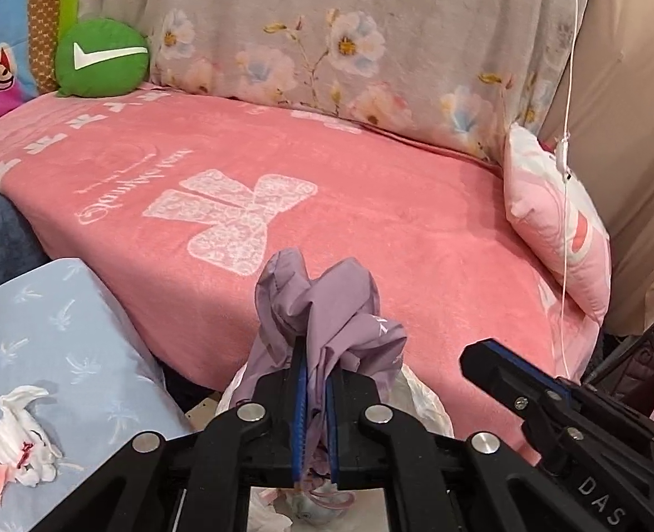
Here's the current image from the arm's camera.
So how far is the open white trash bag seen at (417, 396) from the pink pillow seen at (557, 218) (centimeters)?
42.4
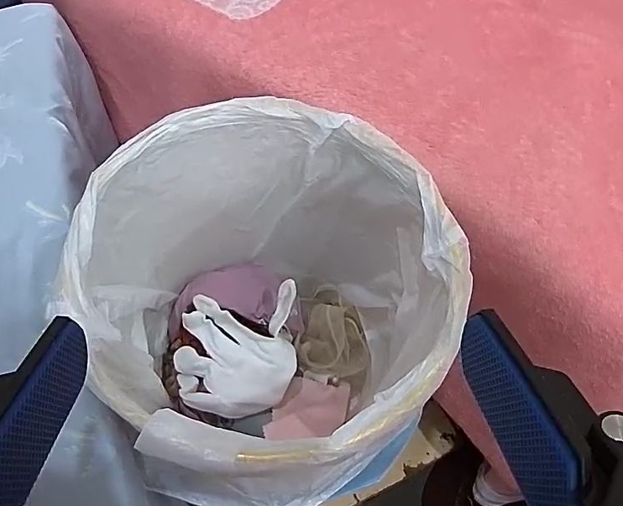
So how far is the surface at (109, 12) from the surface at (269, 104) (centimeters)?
25.5
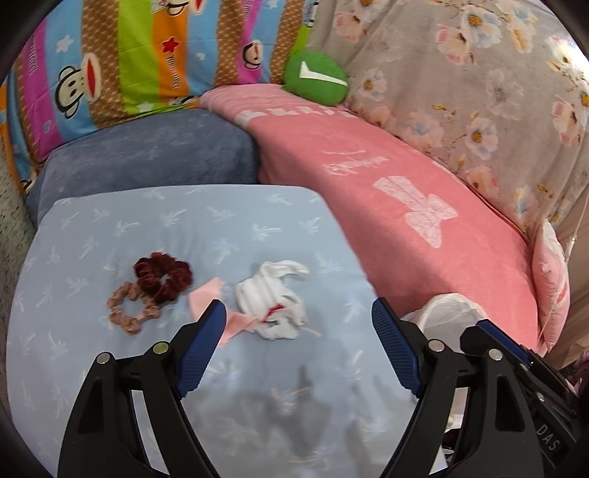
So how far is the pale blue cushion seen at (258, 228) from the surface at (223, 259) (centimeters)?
8.9
